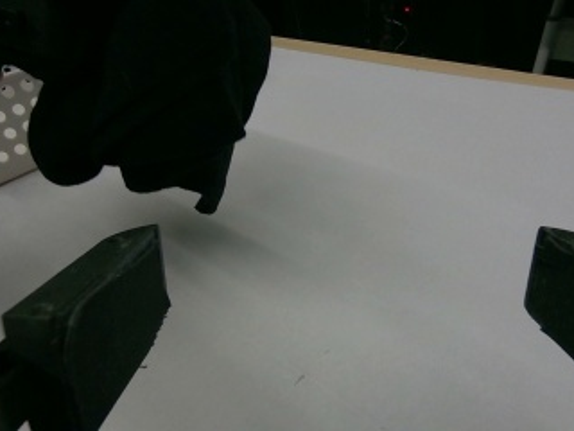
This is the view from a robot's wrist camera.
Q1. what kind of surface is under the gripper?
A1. A plain white or light grey tabletop with a tan strip along its far edge.

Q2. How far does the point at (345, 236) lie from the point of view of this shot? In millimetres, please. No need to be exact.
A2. approximately 253 millimeters

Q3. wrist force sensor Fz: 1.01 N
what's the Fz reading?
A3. Fz reads 1.01 N.

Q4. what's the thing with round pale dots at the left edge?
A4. It's only partly in view, but it looks like a greyish panel or box side with a pattern of round white dots.

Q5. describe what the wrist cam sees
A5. Two dark gripper fingers come in from the left and right, with an open gap between them. A dark, draped, fabric-like item is at the upper left, casting a soft shadow, and part of a dotted object shows at the left edge. The background past the far edge is mostly black, with a small red light.

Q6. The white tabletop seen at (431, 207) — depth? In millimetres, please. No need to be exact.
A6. approximately 265 millimeters

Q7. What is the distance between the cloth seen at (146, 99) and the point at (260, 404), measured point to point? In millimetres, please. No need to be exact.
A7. approximately 142 millimeters

